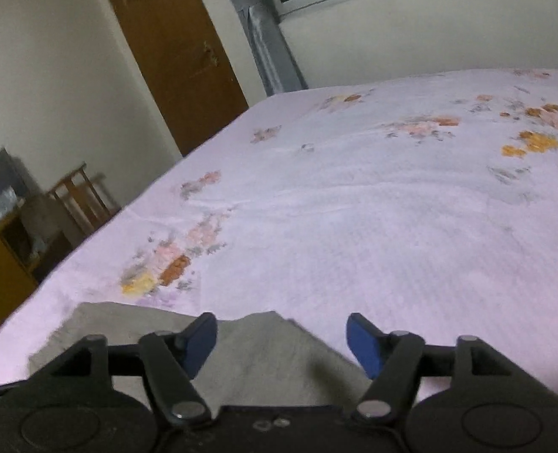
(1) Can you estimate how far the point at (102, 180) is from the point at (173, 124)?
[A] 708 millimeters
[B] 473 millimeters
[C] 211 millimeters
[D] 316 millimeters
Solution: [A]
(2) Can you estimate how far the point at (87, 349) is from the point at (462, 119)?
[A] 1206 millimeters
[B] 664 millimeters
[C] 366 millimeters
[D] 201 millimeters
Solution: [B]
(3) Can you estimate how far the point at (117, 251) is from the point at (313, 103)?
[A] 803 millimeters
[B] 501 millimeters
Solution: [A]
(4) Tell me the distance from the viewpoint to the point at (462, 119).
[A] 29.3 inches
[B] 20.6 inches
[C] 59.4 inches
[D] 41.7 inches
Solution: [B]
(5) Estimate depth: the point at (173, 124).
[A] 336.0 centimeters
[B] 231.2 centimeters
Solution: [B]
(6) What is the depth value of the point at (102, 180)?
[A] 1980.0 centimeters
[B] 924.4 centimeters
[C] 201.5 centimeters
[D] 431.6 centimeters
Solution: [C]
